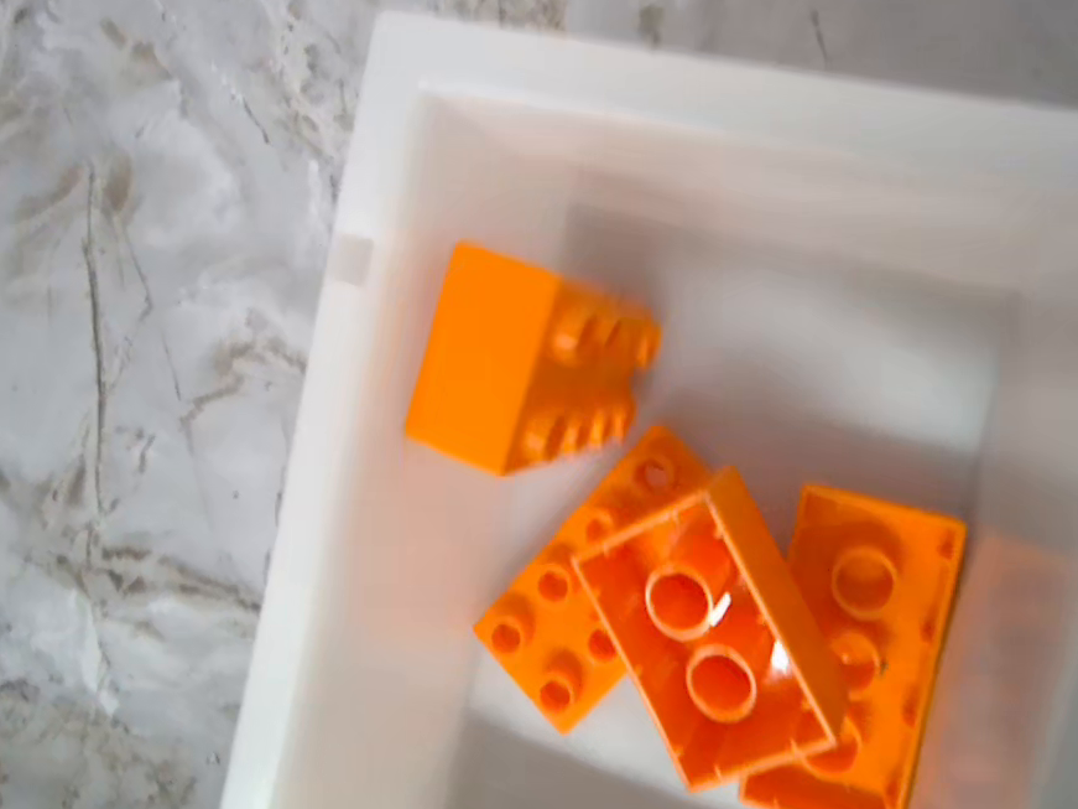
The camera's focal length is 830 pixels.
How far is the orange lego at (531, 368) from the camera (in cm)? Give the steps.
Physical size ≈ 3.1 cm
Opposite edges: (494, 474), (563, 279)
Size in the image = √((563 − 494)² + (474 − 279)²) = 207 px
Depth = focal length × physical size ÷ size in the image = 830 × 3.1 ÷ 207 = 12.4 cm
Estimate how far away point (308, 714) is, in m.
0.134
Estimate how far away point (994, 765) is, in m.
0.120
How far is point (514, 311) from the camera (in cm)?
13.2
